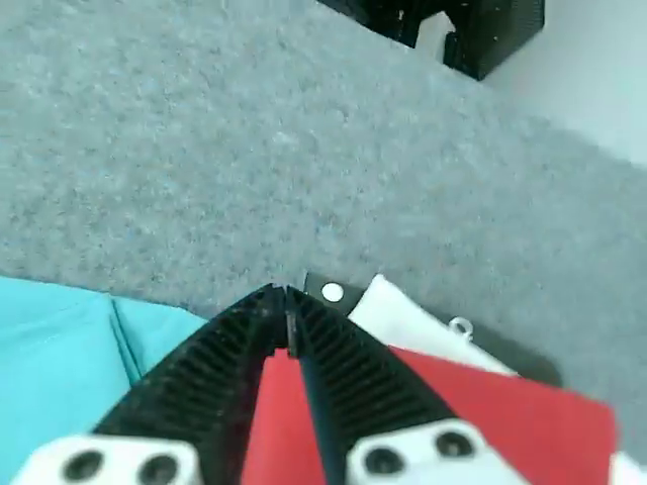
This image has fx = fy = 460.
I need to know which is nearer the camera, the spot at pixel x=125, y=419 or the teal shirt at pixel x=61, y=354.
the spot at pixel x=125, y=419
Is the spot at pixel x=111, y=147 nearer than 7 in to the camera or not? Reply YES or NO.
NO
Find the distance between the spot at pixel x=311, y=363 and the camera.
around 102 mm
